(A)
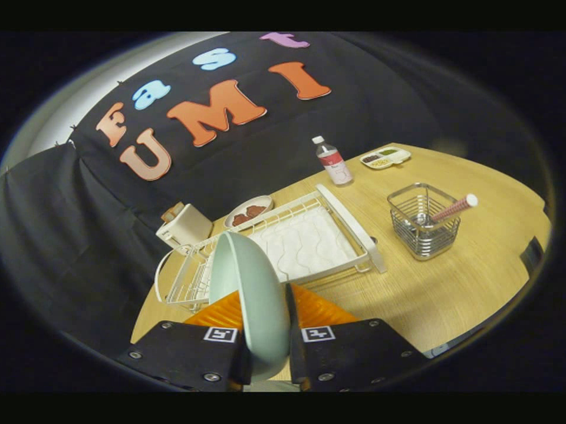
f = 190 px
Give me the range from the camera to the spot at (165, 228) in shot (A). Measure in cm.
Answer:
54.6
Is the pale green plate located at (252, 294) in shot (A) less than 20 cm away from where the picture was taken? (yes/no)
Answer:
yes
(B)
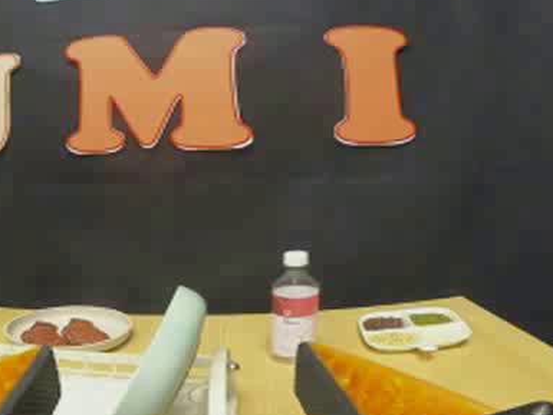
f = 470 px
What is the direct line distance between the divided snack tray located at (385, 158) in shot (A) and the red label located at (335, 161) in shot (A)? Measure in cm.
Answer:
19.9
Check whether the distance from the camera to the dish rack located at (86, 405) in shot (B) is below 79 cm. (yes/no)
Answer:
yes
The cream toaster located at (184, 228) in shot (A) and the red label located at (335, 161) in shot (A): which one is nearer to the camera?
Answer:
red label
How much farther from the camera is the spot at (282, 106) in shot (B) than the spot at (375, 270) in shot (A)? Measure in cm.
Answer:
55.8
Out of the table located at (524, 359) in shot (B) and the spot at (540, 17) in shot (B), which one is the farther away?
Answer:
spot at (540, 17) in shot (B)
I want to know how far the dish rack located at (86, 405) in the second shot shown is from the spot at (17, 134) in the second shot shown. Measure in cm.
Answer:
63.4
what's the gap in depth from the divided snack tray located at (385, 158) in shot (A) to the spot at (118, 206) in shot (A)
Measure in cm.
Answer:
23.0
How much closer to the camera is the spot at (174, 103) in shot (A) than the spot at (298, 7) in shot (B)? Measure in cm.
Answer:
22.0
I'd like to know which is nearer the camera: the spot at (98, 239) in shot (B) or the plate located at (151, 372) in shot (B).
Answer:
plate located at (151, 372) in shot (B)
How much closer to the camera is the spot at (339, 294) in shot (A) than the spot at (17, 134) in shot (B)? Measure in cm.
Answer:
54.8
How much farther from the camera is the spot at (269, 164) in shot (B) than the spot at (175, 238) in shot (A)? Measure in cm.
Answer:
25.9
